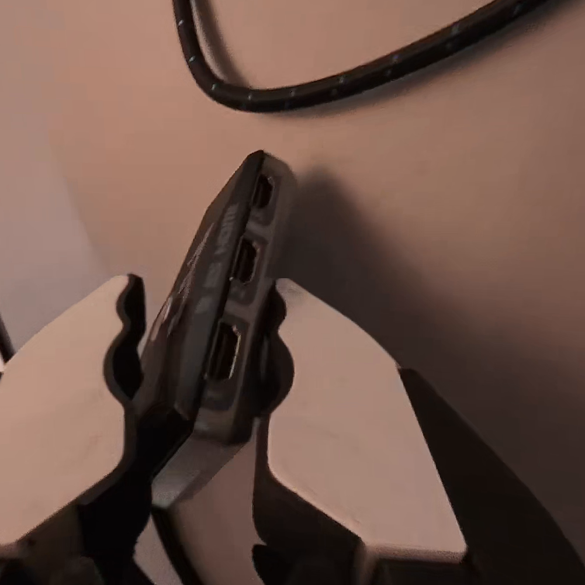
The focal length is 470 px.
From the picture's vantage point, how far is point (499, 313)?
13.8 centimetres

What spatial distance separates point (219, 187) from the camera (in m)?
0.172

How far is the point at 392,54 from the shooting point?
0.131 metres

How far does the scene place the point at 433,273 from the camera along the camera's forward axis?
14.4cm

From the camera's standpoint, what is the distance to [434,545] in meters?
0.066

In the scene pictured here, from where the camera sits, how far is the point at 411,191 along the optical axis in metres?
0.144

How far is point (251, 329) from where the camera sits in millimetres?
105

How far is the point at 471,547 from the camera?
0.067m

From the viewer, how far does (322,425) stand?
0.082m

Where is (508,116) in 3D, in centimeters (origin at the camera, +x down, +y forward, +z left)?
(-4.3, 13.1, -5.1)

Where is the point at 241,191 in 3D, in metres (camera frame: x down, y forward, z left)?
(-0.026, 0.123, 0.015)
